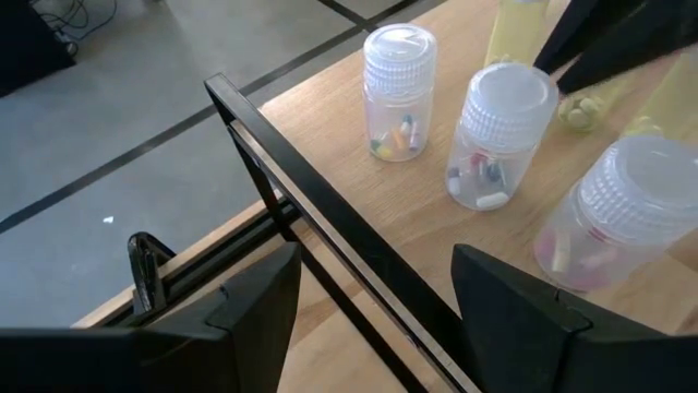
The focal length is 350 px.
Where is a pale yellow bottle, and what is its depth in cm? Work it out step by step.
Position in the image: (519, 22)
Opposite edges: (493, 27), (538, 38)
Size in the image = √((538 - 493)² + (38 - 27)²) = 46 px
Physical size ≈ 2.5 cm
Depth = focal length · physical size / size in the image = 350 · 2.5 / 46 = 19.0 cm
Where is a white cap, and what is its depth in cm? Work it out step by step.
Position in the image: (638, 187)
Opposite edges: (638, 137), (638, 243)
Size in the image = 243 - 137 = 106 px
Physical size ≈ 3.5 cm
Depth = focal length · physical size / size in the image = 350 · 3.5 / 106 = 11.6 cm
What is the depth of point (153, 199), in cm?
138.9
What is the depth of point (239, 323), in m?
0.060
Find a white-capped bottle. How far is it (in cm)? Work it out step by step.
Position in the image: (400, 44)
Opposite edges: (399, 24), (399, 161)
Size in the image = 161 - 24 = 137 px
Physical size ≈ 6.5 cm
Depth = focal length · physical size / size in the image = 350 · 6.5 / 137 = 16.6 cm
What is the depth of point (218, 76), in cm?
19.4
